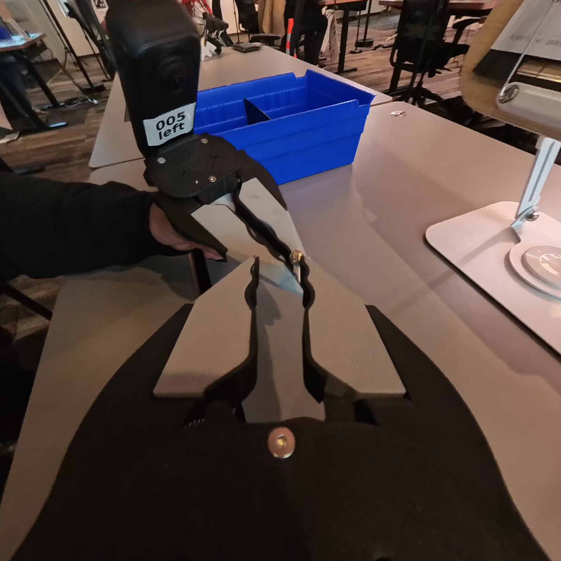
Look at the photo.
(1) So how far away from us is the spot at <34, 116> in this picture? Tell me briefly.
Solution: The depth is 2873mm.
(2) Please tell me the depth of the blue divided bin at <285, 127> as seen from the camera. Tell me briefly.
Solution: The camera is 326mm from the blue divided bin at <285, 127>.
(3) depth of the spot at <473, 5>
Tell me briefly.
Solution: About 1671mm from the camera.
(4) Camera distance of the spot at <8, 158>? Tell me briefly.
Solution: 2503mm.
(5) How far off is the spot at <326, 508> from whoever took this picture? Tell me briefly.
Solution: It's roughly 41mm from the lens.
